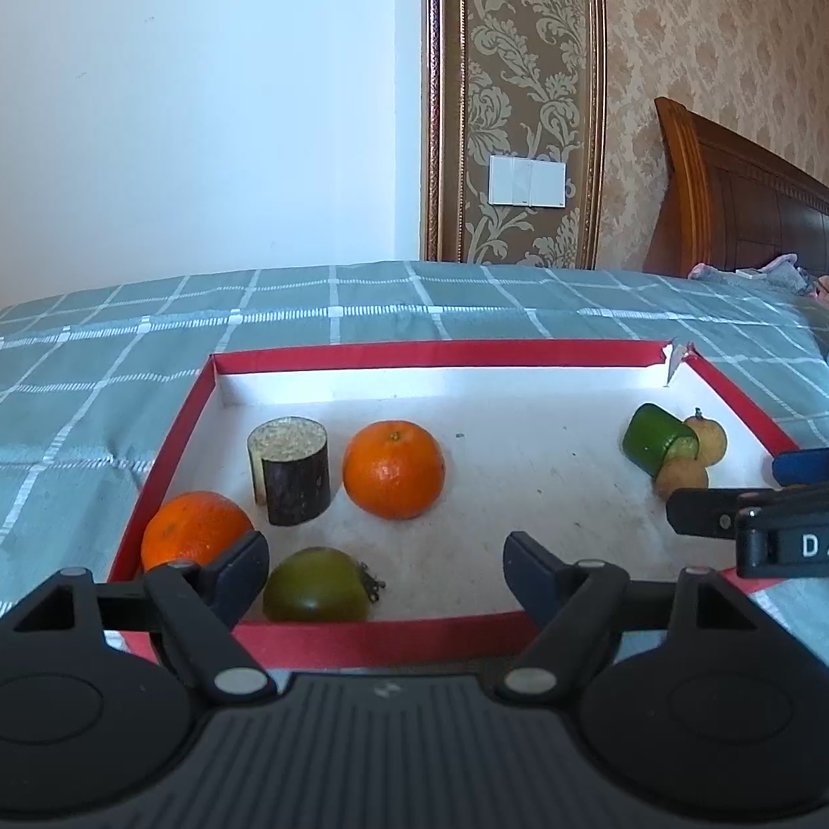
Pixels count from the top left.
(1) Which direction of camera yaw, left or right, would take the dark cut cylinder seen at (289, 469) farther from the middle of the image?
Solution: Right.
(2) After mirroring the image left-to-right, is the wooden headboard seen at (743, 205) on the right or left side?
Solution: Left.
